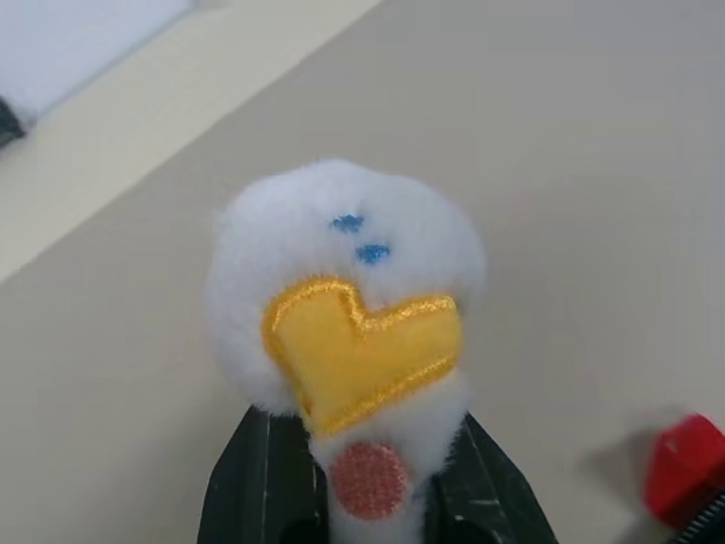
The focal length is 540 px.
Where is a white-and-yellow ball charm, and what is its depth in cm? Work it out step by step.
Location: (346, 295)
Opposite edges: (232, 378), (466, 408)
Apparent size = sqrt((466 - 232)**2 + (408 - 378)**2) = 236 px
True size ~ 3.0 cm
Distance from the camera = focal length * true size / apparent size = 540 * 3.0 / 236 = 6.9 cm
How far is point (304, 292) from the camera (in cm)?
6.8
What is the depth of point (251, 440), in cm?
7.2
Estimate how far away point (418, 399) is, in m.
0.063
